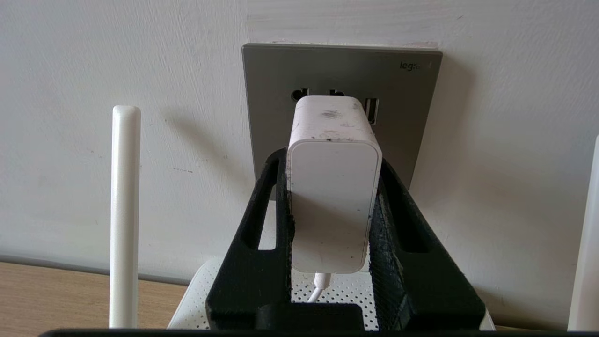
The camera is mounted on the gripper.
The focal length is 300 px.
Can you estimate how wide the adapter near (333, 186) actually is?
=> Maybe 1.2 in.
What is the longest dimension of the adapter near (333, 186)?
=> I'd put the adapter near (333, 186) at 2.8 in.
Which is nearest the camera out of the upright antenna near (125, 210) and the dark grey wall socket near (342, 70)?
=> Should be the dark grey wall socket.
